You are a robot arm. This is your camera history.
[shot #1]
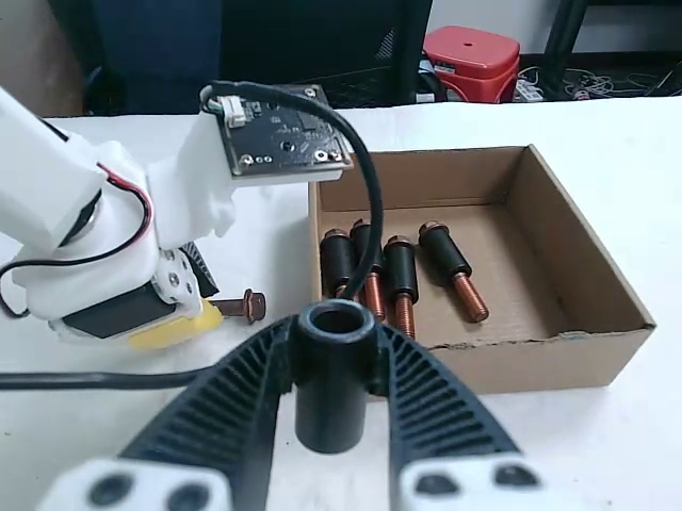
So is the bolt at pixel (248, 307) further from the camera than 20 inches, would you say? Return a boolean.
False
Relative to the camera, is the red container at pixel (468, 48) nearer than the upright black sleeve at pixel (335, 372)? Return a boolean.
False
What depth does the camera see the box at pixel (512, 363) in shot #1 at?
8.7 inches
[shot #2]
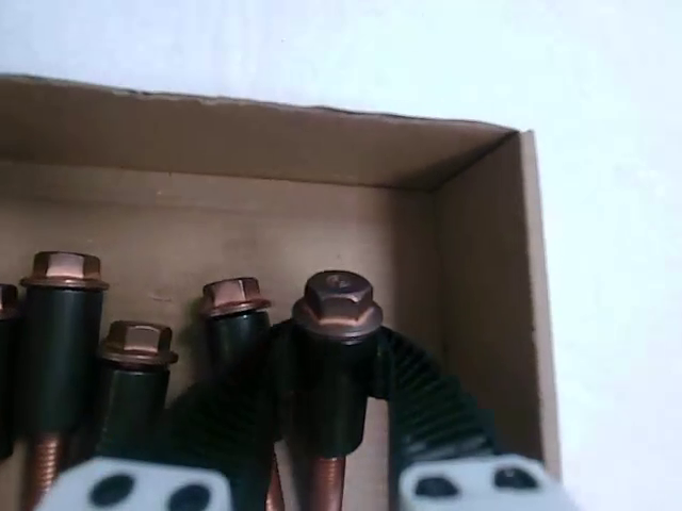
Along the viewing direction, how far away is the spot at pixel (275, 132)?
4.7 inches
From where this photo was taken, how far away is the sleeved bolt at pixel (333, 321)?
4.4 inches
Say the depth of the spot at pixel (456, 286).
5.5 inches
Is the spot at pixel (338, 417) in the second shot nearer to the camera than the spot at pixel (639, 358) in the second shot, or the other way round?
The spot at pixel (338, 417) in the second shot
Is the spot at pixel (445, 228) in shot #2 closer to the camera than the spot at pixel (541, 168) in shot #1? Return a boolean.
True
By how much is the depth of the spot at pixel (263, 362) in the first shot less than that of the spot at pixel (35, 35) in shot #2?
1.4 inches
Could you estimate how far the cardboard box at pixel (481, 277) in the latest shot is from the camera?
4.9 inches
